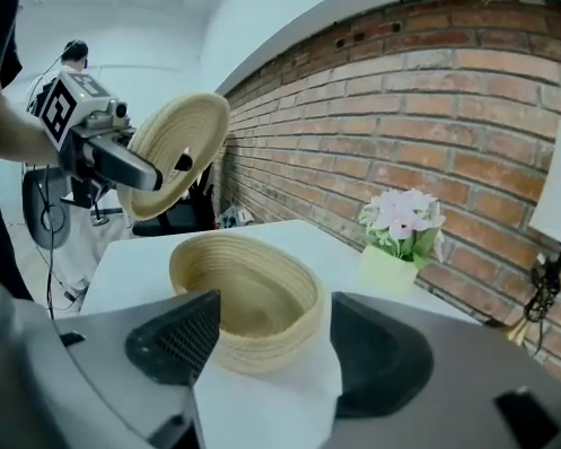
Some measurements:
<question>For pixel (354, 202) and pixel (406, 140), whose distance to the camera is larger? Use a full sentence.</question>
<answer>Seen from the camera, of pixel (354, 202) and pixel (406, 140) the further one is pixel (354, 202).</answer>
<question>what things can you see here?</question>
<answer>there's a round woven-looking basket, a matching lid held by another gripper, a pot of flowers, a white table, a brick wall and a person in the background.</answer>
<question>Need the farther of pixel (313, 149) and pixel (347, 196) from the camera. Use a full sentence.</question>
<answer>Out of pixel (313, 149) and pixel (347, 196), the one further from the camera is pixel (313, 149).</answer>
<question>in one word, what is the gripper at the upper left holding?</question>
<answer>lid</answer>
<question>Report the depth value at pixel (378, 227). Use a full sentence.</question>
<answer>The camera is separated from pixel (378, 227) by 26.7 cm.</answer>
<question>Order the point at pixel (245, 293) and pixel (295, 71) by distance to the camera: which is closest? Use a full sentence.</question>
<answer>Comparing the point at pixel (245, 293) with pixel (295, 71), the nearer to the camera is the point at pixel (245, 293).</answer>
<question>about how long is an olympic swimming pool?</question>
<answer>50 metres</answer>
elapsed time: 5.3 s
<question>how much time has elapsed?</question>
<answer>5.3 seconds have elapsed.</answer>
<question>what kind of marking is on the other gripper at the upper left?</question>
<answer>a black and white square tag</answer>
